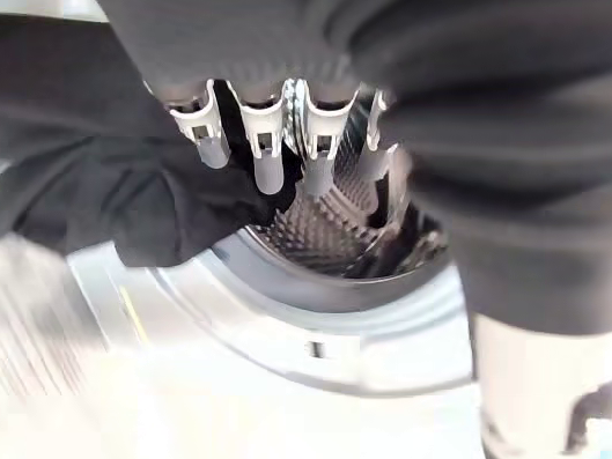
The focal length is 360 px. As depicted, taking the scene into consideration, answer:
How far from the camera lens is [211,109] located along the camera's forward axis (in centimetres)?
15.0

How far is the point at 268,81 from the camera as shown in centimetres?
11.9

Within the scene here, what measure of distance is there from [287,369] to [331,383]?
0.170 feet

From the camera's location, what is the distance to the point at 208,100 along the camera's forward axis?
0.474ft

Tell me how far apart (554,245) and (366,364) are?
12.14 inches

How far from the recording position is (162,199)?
34.4 cm

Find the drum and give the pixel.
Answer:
(321, 235)

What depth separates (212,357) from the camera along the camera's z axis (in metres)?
0.45

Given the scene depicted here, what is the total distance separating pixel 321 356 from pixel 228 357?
13.0 centimetres

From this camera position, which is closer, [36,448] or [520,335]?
[520,335]

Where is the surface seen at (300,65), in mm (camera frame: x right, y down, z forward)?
(-2, -44, 99)

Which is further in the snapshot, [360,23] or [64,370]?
[64,370]

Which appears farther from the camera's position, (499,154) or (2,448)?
(2,448)

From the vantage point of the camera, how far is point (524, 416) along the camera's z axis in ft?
0.34

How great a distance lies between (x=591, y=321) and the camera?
7.9 cm

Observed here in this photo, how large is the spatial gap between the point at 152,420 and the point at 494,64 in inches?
29.50

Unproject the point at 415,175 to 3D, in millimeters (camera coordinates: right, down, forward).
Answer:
(27, -13, 90)

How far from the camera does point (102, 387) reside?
1.796 ft
